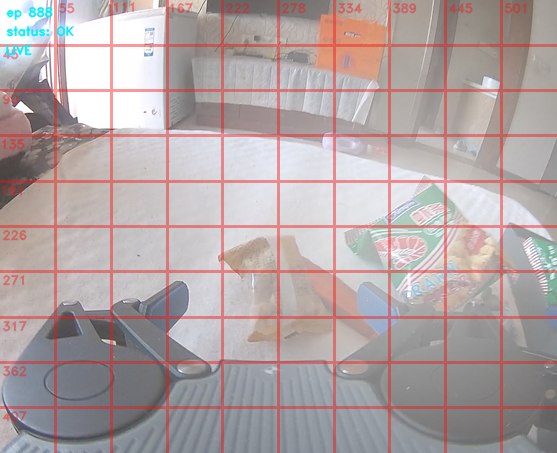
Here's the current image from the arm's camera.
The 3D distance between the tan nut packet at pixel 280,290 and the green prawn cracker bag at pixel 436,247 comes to 0.12 metres.
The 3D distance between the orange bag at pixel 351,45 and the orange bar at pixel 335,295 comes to 1.69 metres.
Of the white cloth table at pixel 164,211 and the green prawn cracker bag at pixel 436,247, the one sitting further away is the white cloth table.
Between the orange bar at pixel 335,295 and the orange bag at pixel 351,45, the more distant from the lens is the orange bag.
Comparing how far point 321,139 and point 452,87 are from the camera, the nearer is point 321,139.
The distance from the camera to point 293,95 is 1.63 metres.
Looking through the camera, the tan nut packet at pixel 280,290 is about 0.17 metres away.
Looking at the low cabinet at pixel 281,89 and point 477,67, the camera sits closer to the low cabinet at pixel 281,89.
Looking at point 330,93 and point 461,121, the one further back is point 461,121.
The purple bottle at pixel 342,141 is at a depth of 1.65 metres.
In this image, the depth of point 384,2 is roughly 1.43 metres.
